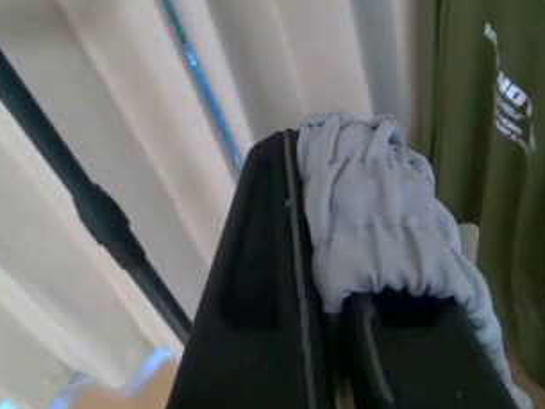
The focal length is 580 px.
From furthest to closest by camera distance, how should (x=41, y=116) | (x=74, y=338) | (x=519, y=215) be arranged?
(x=74, y=338) → (x=519, y=215) → (x=41, y=116)

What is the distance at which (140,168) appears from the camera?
0.740 metres

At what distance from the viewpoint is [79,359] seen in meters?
1.119

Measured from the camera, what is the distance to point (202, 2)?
1.832 ft

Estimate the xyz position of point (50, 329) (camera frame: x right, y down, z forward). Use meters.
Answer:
(-0.389, 0.218, 1.012)

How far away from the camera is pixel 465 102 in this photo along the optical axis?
0.646 meters

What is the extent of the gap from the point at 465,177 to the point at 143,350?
2.558 feet

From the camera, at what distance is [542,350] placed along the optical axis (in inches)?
25.83

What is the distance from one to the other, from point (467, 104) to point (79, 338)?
78.9cm

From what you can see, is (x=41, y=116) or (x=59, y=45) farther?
(x=59, y=45)

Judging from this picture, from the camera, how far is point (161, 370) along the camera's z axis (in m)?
1.235

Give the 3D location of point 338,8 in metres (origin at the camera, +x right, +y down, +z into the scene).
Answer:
(0.069, -0.208, 0.601)

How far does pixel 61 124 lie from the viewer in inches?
25.49

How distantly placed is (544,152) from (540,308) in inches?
8.25

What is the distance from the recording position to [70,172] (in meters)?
0.430

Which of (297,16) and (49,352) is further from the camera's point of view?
(49,352)

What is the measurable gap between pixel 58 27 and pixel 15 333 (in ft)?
2.123

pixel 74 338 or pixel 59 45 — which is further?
pixel 74 338

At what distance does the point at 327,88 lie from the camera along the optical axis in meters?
0.693

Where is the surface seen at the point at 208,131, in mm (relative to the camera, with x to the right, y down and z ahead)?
(-78, -89, 691)

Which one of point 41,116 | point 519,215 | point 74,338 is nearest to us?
point 41,116

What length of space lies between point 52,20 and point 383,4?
0.346 metres

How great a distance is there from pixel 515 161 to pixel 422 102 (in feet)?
0.792
